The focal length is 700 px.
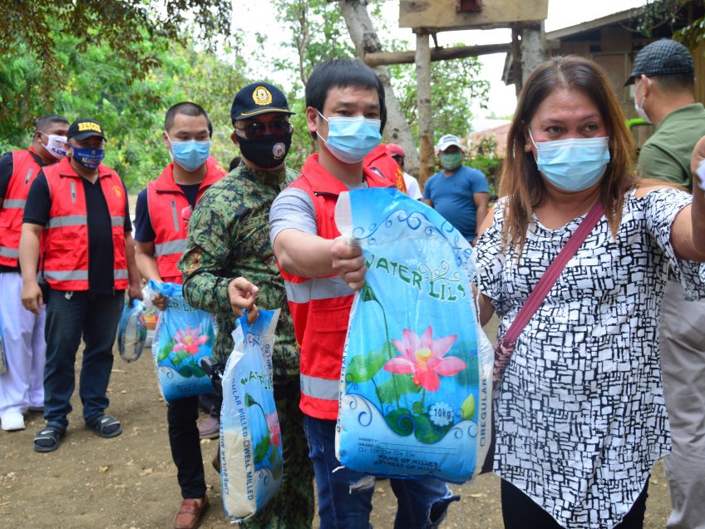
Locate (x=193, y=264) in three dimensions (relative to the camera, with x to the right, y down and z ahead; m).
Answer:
(-0.63, 0.00, 2.79)

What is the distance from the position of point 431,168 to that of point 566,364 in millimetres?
6586

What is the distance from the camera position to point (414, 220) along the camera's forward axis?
1.85 metres

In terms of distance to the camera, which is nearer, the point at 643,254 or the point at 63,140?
the point at 643,254

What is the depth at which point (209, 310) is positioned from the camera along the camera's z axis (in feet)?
8.88

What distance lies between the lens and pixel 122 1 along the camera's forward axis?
24.2 ft

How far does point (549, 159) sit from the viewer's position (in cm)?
199

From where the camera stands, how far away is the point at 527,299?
1.99 m

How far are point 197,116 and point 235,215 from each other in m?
1.52

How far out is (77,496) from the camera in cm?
436

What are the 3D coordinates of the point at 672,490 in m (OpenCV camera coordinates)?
(1.43, 1.00, 3.13)

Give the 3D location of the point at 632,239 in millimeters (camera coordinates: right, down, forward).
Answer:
(738, -65, 1857)

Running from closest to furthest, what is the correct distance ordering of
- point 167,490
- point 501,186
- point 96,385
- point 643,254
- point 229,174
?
point 643,254 < point 501,186 < point 229,174 < point 167,490 < point 96,385

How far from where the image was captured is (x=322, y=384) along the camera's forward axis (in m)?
2.23

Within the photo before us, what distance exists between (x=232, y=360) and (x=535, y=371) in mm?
1081

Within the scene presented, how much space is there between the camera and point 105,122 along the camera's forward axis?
15875 millimetres

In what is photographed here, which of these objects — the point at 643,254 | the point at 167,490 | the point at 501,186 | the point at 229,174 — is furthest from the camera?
the point at 167,490

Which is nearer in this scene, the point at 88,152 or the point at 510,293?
the point at 510,293

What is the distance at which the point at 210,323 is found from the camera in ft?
11.3

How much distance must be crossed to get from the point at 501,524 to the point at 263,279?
77.3 inches

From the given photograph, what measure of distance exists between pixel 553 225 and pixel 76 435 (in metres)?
4.63

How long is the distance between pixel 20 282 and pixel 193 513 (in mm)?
3036

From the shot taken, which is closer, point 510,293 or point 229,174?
point 510,293
